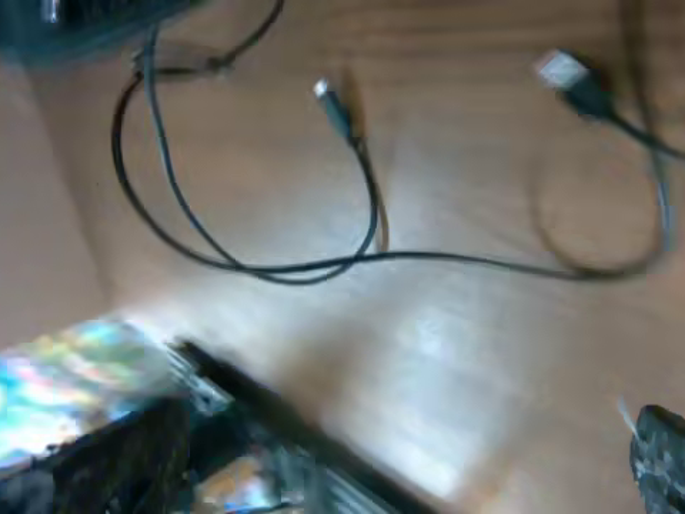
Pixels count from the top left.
State the up/down offset of the metal-tipped plug @ 568,72 from the gripper's pointing line in the end effector's frame.
=> The metal-tipped plug @ 568,72 is 2.4 inches up.
How much farther forward along the tool axis is the metal-tipped plug @ 568,72 than the fingertips?
=> About 4.9 inches.
Is the target, the metal-tipped plug @ 568,72, left or right of where the fingers are?
=> The answer is right.
